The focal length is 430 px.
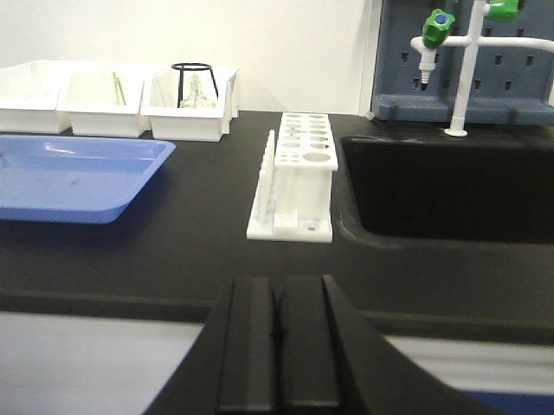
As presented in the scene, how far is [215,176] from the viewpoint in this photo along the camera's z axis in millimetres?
669

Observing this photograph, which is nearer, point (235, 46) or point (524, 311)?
point (524, 311)

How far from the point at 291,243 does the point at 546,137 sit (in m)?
0.696

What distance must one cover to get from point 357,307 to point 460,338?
9.6 cm

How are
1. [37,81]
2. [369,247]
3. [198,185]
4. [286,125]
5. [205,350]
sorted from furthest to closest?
[37,81] > [198,185] > [286,125] > [369,247] > [205,350]

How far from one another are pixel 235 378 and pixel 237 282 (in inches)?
1.53

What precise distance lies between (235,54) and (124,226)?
2.079ft

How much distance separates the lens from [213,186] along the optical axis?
635mm

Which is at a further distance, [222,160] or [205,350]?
[222,160]

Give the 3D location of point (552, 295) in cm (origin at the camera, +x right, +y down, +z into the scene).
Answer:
(26.7, 9.6, 41.8)

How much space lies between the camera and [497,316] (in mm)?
389

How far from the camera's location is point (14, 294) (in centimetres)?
40.7

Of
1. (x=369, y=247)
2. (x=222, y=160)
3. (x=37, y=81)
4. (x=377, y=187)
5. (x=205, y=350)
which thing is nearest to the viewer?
(x=205, y=350)

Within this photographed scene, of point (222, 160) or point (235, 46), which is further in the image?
point (235, 46)

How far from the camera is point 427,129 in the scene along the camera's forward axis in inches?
36.64

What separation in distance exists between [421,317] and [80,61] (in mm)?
978

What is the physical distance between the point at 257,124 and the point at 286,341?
0.887 meters

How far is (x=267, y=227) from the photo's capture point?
510mm

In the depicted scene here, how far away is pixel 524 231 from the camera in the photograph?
2.962 ft

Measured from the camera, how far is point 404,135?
2.927 ft

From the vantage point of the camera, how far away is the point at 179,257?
464 millimetres

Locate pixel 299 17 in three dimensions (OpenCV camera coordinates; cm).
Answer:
(5.2, -40.7, 98.1)

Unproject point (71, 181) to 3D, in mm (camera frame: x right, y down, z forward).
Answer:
(-300, -21, 634)
